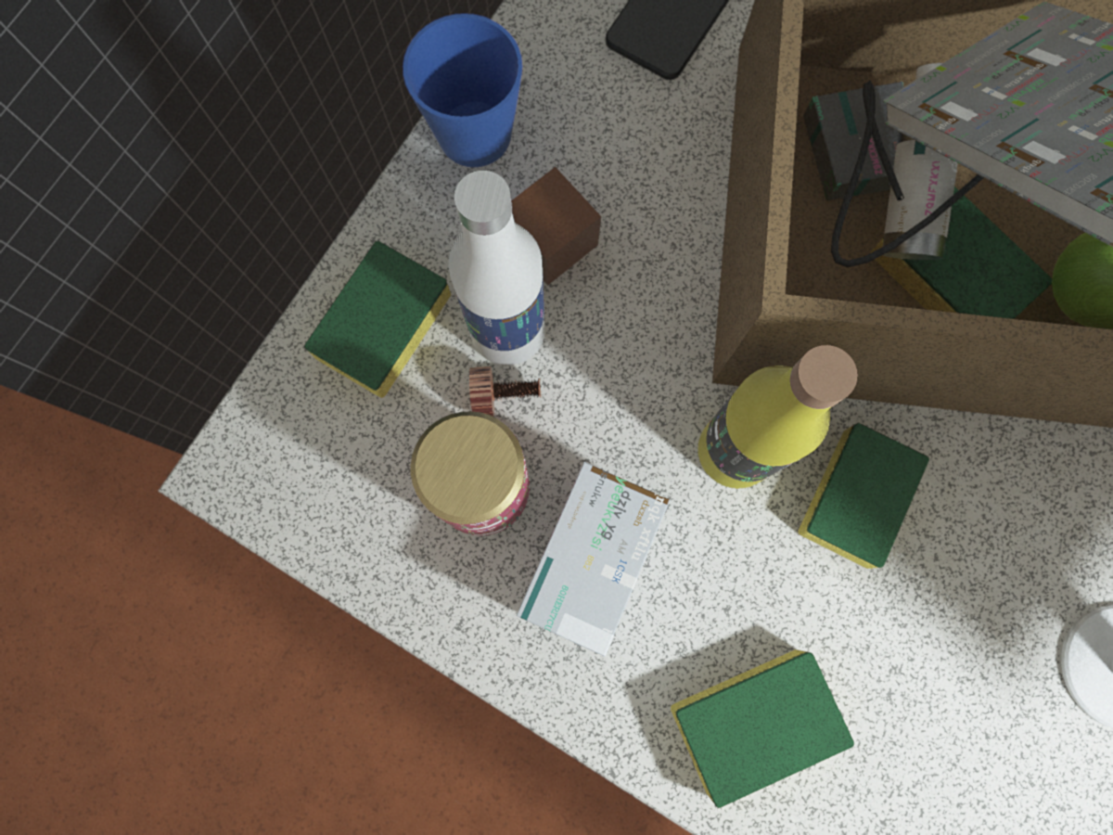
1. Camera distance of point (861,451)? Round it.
Around 0.63 meters.
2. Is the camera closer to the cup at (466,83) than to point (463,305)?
no
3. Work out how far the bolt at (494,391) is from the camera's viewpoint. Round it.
0.65 meters from the camera.
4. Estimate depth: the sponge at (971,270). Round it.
I'd estimate 0.65 meters.
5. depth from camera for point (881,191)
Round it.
It's about 0.70 meters away.
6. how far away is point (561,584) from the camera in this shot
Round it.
I'd estimate 0.57 meters.
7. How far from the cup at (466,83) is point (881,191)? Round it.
Close to 0.35 meters.
